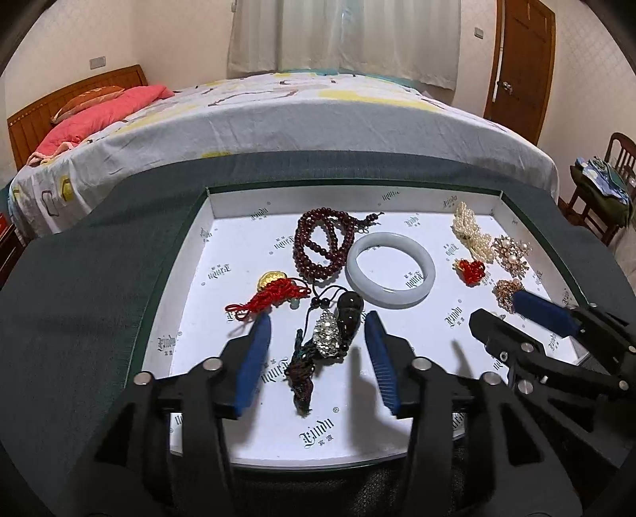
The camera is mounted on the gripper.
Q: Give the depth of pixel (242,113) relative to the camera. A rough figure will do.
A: 38 centimetres
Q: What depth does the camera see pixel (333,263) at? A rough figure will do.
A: 18 centimetres
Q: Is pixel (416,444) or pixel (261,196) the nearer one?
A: Pixel (416,444)
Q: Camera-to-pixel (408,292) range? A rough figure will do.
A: 16 centimetres
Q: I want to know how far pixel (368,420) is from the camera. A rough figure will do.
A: 11 centimetres
